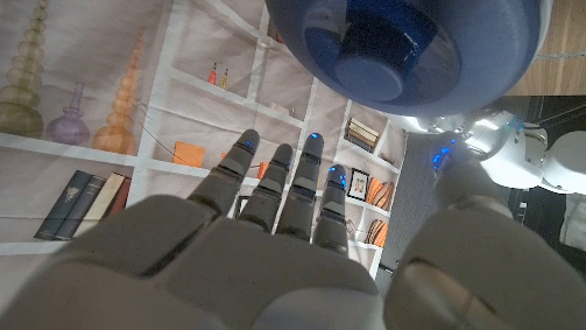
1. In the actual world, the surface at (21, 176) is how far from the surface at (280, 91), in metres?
Roughly 0.466 metres.
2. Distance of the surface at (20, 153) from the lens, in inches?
Roughly 15.7 inches from the viewpoint.
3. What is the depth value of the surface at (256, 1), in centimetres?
It's roughly 59.6 centimetres from the lens.
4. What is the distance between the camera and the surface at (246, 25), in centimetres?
Depth: 58.5 centimetres.
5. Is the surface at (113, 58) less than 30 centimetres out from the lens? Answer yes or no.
no
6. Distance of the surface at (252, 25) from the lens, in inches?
Close to 23.5 inches.
